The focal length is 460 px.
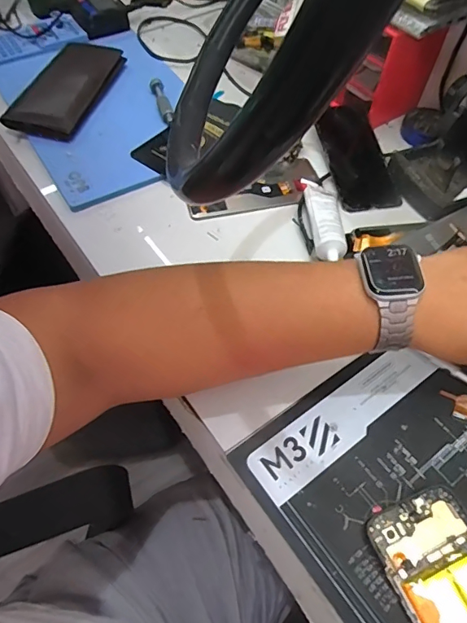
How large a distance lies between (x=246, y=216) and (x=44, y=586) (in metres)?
0.445

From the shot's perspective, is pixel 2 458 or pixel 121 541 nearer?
pixel 2 458

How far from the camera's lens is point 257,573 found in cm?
54.4

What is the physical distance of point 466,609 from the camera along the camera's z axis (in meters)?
0.296

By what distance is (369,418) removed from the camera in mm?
373

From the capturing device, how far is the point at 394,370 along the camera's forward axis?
0.398 metres

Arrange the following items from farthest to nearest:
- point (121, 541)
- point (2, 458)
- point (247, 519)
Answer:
point (121, 541)
point (247, 519)
point (2, 458)

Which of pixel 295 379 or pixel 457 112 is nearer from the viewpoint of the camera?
pixel 295 379

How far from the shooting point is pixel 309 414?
1.221ft

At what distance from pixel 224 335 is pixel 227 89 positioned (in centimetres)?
46.8

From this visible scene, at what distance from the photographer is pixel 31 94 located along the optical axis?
1.879ft

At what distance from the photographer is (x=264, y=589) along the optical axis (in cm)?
53.9

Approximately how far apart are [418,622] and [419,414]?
147 millimetres

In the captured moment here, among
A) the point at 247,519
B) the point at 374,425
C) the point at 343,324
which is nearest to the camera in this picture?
the point at 343,324

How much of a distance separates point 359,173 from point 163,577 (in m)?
0.596

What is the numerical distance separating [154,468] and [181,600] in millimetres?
653

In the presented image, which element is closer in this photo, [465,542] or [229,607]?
[465,542]

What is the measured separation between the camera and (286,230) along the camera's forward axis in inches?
19.26

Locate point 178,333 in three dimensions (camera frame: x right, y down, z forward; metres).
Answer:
(-0.037, 0.015, 0.303)

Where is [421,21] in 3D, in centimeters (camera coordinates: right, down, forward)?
(19.3, -29.8, 47.0)

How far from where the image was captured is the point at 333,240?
44.1 centimetres

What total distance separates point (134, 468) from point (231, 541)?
0.639 meters

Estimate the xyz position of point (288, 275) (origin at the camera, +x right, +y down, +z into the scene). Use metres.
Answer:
(0.038, -0.025, 0.314)
